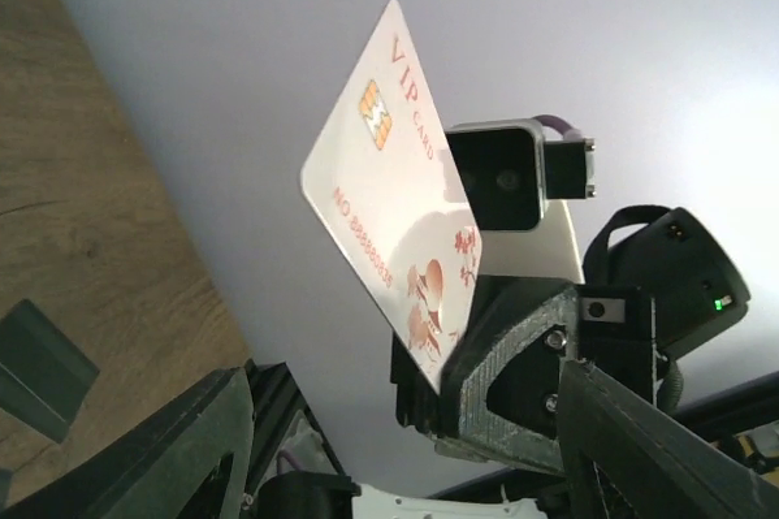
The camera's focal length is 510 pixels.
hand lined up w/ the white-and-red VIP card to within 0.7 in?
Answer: no
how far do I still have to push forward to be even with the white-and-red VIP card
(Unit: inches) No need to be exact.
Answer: 1
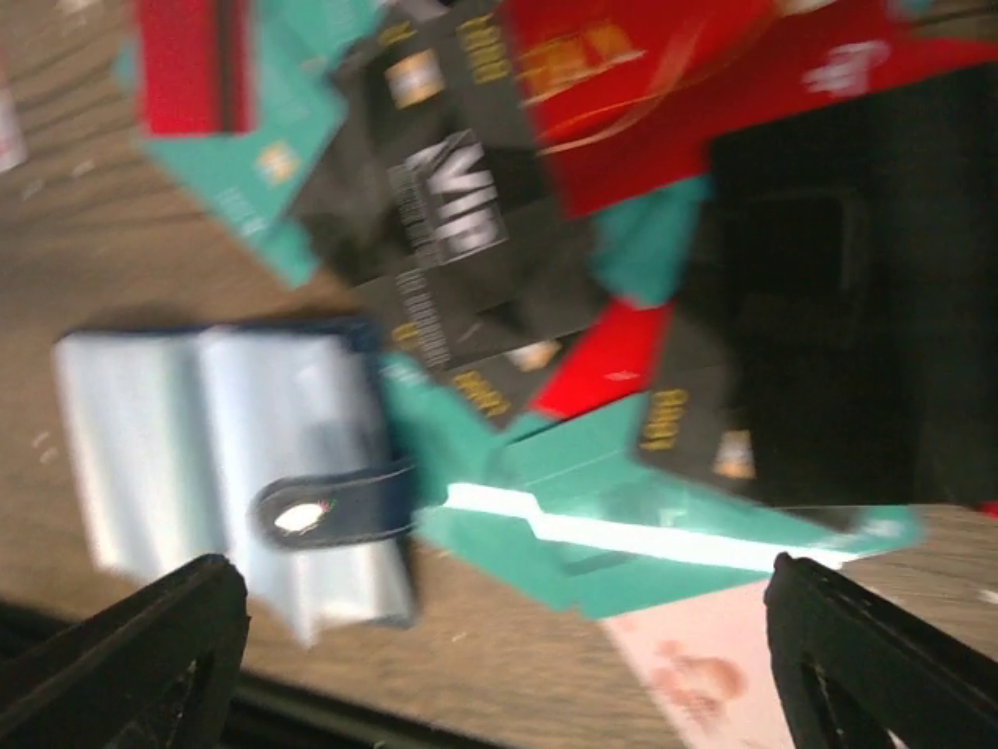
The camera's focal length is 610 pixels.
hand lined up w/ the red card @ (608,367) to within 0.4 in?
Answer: no
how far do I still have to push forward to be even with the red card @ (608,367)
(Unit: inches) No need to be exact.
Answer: 3
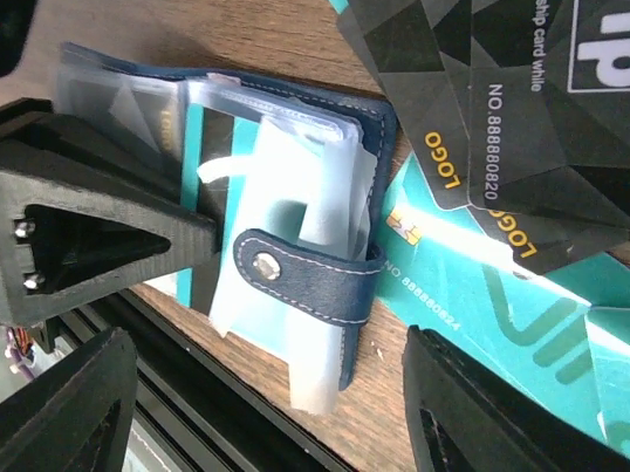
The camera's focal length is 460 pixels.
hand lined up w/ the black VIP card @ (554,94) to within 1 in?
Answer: no
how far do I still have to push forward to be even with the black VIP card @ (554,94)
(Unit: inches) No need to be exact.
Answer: 1
